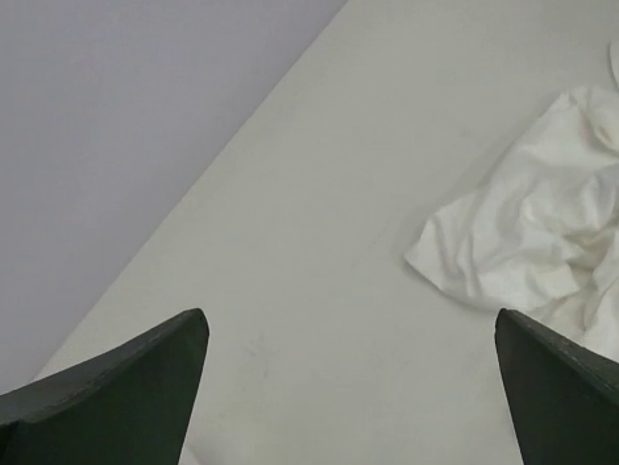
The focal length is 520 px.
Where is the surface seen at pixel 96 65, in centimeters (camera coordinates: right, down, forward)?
(-20.8, -16.4, 53.5)

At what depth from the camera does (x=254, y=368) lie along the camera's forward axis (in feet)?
1.783

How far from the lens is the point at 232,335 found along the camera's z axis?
570 mm

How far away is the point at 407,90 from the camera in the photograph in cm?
59.2

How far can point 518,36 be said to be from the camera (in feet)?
1.833

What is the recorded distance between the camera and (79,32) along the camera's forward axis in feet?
1.671

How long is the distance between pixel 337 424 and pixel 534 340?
402 millimetres

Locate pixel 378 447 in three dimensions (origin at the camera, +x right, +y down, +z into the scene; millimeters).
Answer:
(63, 196, 458)

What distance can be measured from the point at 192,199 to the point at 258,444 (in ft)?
1.030

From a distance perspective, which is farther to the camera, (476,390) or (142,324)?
(142,324)

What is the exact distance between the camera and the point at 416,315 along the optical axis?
491 millimetres

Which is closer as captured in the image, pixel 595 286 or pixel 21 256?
pixel 595 286

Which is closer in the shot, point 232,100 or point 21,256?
point 21,256

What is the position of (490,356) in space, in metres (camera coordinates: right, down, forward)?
(0.163, 0.111, 0.447)

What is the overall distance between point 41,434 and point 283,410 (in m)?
0.462

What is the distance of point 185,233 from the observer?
0.653 metres

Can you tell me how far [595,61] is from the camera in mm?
511

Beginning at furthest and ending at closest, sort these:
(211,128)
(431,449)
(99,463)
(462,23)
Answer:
1. (211,128)
2. (462,23)
3. (431,449)
4. (99,463)

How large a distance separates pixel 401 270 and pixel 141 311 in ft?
1.062

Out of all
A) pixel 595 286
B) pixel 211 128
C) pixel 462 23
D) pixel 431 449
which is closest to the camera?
pixel 595 286

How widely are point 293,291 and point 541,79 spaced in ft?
1.128

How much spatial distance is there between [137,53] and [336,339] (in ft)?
1.170

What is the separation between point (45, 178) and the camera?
558 mm
